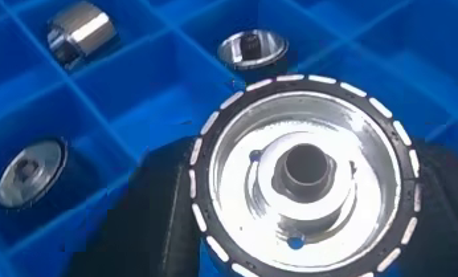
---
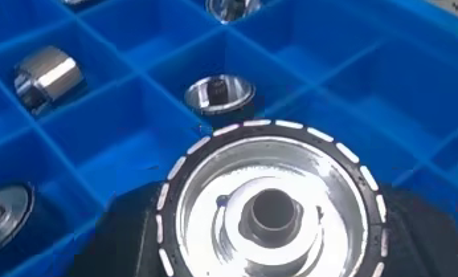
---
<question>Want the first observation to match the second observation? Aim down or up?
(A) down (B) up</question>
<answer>B</answer>
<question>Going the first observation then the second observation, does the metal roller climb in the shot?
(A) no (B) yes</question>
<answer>A</answer>
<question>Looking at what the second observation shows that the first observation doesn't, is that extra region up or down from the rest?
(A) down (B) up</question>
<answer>B</answer>
